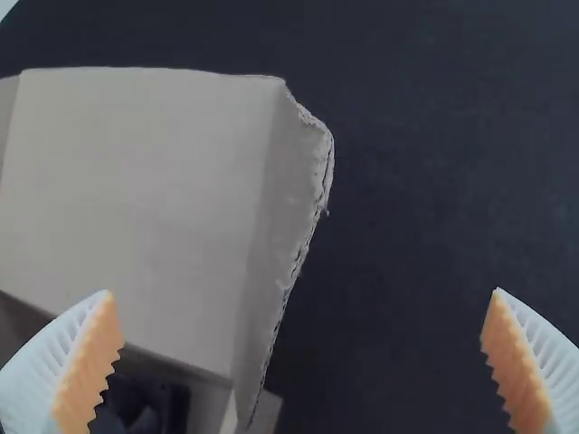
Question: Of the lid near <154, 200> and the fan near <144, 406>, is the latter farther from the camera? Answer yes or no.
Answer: Yes

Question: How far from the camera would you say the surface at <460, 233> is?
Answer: Approx. 0.311 metres

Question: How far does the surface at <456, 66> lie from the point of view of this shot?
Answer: Approx. 0.374 metres

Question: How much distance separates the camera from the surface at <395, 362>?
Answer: Approx. 0.282 metres

